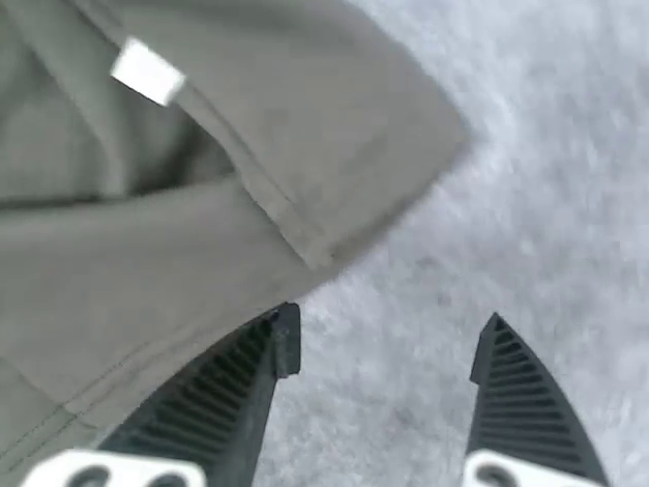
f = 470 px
Measure how far the white tag near <147, 72> and pixel <588, 352> are from each other. Give it in cm. Just the number.
=> 20.8
Along the viewing direction, how far away is the white tag near <147, 72> in cm? Just the number.
=> 14.4
What's the camera's distance to pixel <205, 193> in cm? Just the number.
=> 15.8
ok so pixel <390, 231> and pixel <588, 352>, which one is further away from the camera in this shot
=> pixel <588, 352>
How do pixel <346, 213> and pixel <446, 459> compare, which is closer to the camera?
=> pixel <346, 213>
How far is pixel <636, 349> from where the picture was taken in cm? Just the number.
=> 20.8
I want to know how far pixel <256, 76> is from the camera. Give it in cm. Just the number.
=> 14.7
